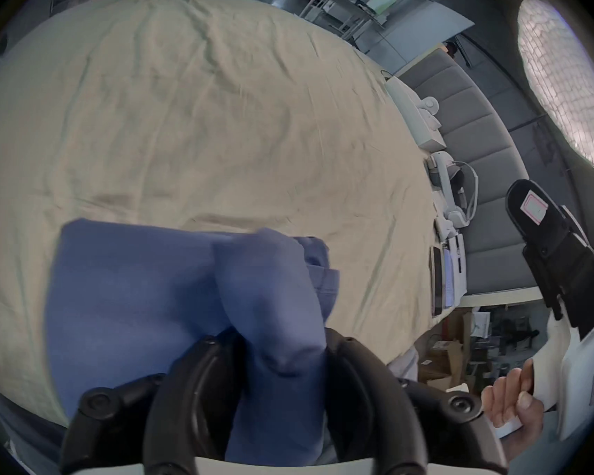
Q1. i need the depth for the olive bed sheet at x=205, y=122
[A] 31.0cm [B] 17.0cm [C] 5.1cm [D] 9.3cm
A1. B

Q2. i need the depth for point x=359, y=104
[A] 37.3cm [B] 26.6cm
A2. A

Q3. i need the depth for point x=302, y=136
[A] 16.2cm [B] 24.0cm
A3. B

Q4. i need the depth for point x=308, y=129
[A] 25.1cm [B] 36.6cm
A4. A

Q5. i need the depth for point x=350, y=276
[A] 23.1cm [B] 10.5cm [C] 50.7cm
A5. A

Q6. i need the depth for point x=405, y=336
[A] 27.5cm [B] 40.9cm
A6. A

